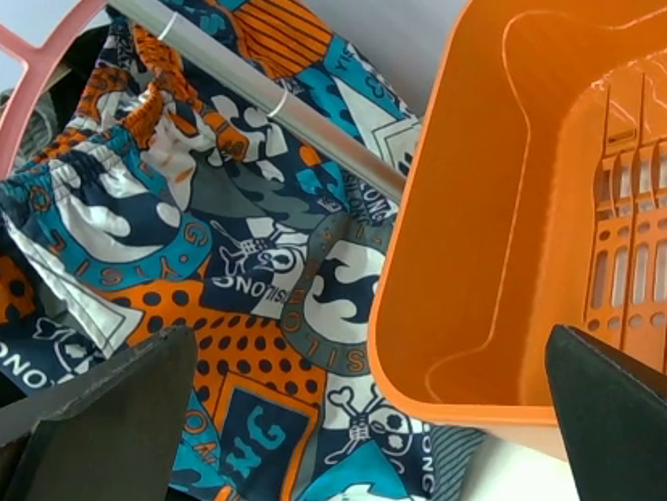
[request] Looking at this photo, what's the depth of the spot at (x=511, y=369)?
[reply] The spot at (x=511, y=369) appears at a camera distance of 463 millimetres.
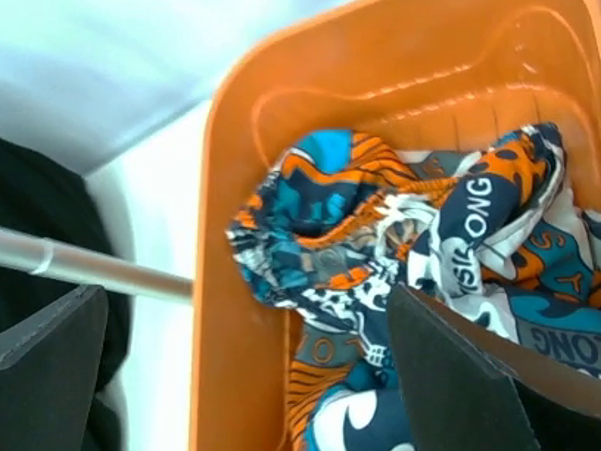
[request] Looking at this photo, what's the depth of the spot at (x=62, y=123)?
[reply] The spot at (x=62, y=123) appears at a camera distance of 704 millimetres.
